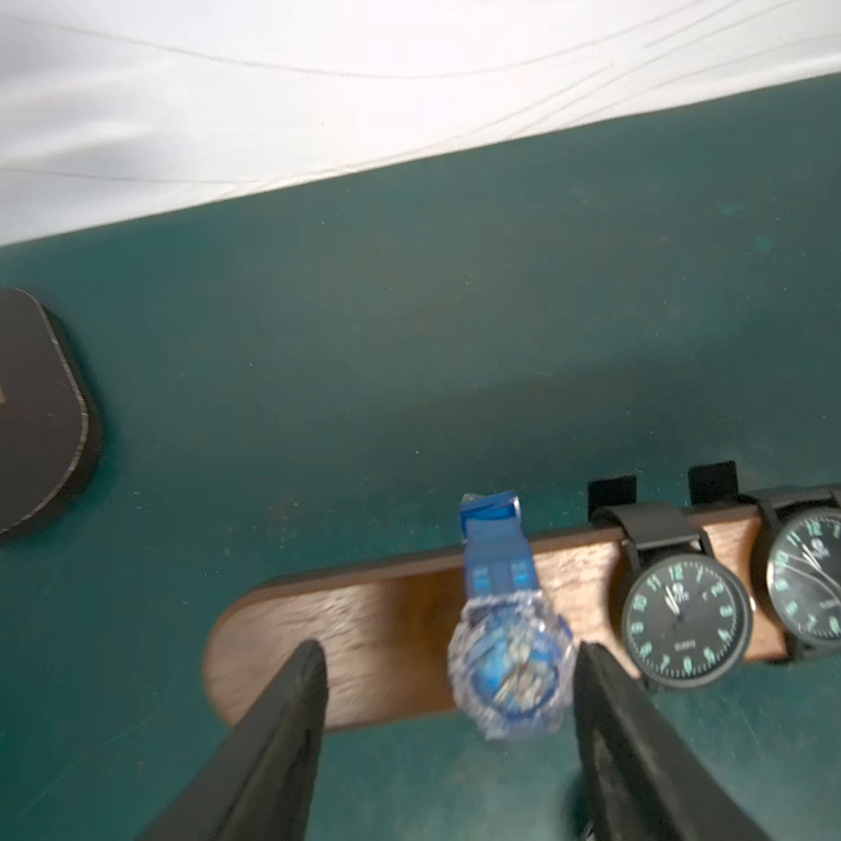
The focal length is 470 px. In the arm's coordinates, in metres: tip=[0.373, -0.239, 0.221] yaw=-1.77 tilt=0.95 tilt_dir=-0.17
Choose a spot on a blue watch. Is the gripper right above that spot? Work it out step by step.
Blue watch: pixel (514, 670)
Going straight down, the gripper lands at: (458, 669)
Offset right in the picture ≈ 0.016 m
Offset up in the picture ≈ 0.000 m
Picture right, in the arm's axes = (cos(yaw), sin(yaw)) = (cos(-1.77), sin(-1.77)) = (-0.198, -0.980)
Picture up, in the arm's axes = (-sin(yaw), cos(yaw)) = (0.980, -0.198)
Move = offset right * picture right + offset up * picture up = 0.016 * (-0.198, -0.980) + 0.000 * (0.980, -0.198) = (-0.003, -0.016) m
Goal = tip + move = (0.373, -0.239) + (-0.003, -0.016) = (0.370, -0.255) m
Length of the move = sqrt((-0.003)^2 + (-0.016)^2) = 0.016 m
Lined up (within 0.02 m)? 0.016 < 0.02, so yes
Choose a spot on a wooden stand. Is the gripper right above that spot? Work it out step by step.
Wooden stand: pixel (367, 627)
Going straight down, the gripper lands at: (458, 669)
Offset right in the picture ≈ -0.029 m
Offset up in the picture ≈ 0.012 m
Picture right, in the arm's axes = (cos(yaw), sin(yaw)) = (cos(-1.77), sin(-1.77)) = (-0.198, -0.980)
Picture up, in the arm's axes = (-sin(yaw), cos(yaw)) = (0.980, -0.198)
Move = offset right * picture right + offset up * picture up = -0.029 * (-0.198, -0.980) + 0.012 * (0.980, -0.198) = (0.018, 0.026) m
Goal = tip + move = (0.373, -0.239) + (0.018, 0.026) = (0.391, -0.213) m
Length of the move = sqrt(0.018^2 + 0.026^2) = 0.032 m
Lined up (within 0.02 m)? 0.032 >= 0.02, so no
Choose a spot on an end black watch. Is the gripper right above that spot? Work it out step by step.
End black watch: pixel (830, 579)
Going straight down, the gripper lands at: (458, 669)
Offset right in the picture ≈ 0.115 m
Offset up in the picture ≈ 0.022 m
Picture right, in the arm's axes = (cos(yaw), sin(yaw)) = (cos(-1.77), sin(-1.77)) = (-0.198, -0.980)
Picture up, in the arm's axes = (-sin(yaw), cos(yaw)) = (0.980, -0.198)
Move = offset right * picture right + offset up * picture up = 0.115 * (-0.198, -0.980) + 0.022 * (0.980, -0.198) = (-0.001, -0.117) m
Goal = tip + move = (0.373, -0.239) + (-0.001, -0.117) = (0.372, -0.356) m
Length of the move = sqrt((-0.001)^2 + (-0.117)^2) = 0.117 m
Lined up (within 0.02 m)? 0.117 >= 0.02, so no
